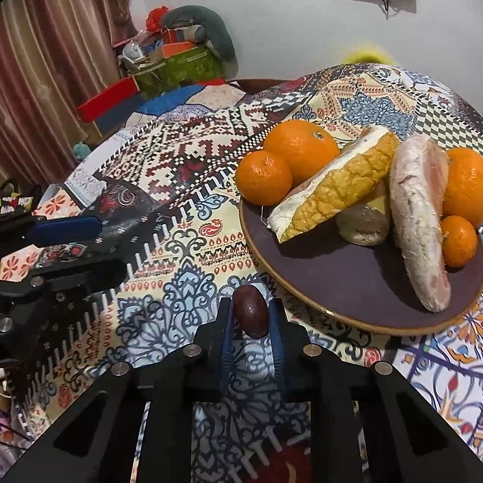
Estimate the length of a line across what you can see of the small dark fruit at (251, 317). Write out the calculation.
Actual size ≈ 2.9 cm
Endpoints: (248, 284), (253, 337)
Size in the image = √((253 − 248)² + (337 − 284)²) = 53 px
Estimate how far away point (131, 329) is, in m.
0.134
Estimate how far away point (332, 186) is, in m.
0.112
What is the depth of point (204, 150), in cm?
22.1
